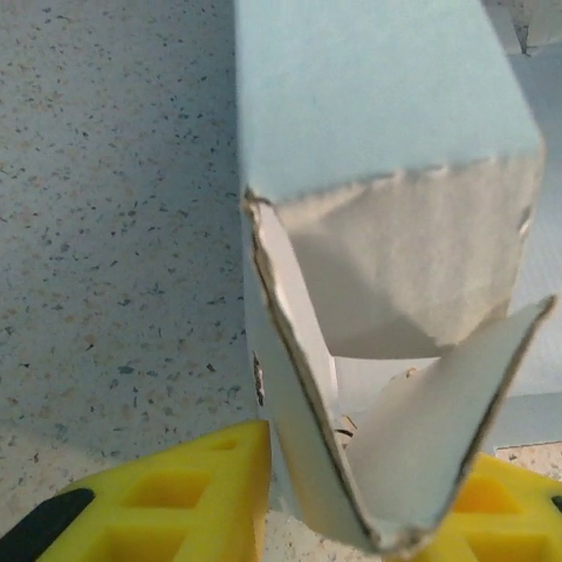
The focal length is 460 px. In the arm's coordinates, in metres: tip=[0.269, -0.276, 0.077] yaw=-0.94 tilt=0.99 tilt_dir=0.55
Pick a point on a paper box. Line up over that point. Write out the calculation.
Paper box: pixel (391, 146)
Where the gripper would land: (296, 480)
Offset right in the image: about -0.001 m
Offset up in the image: about 0.018 m
Image right, in the arm's axes = (cos(yaw), sin(yaw)) = (cos(-0.94), sin(-0.94)) = (0.590, -0.808)
Image up, in the arm's axes = (-sin(yaw), cos(yaw)) = (0.808, 0.590)
Move = offset right * image right + offset up * image up = -0.001 * (0.590, -0.808) + 0.018 * (0.808, 0.590) = (0.014, 0.011) m
New position = tip + move = (0.269, -0.276) + (0.014, 0.011) = (0.283, -0.265) m
Length of the move = sqrt(0.014^2 + 0.011^2) = 0.018 m
Lined up already (within 0.02 m)? 0.018 < 0.02, so yes
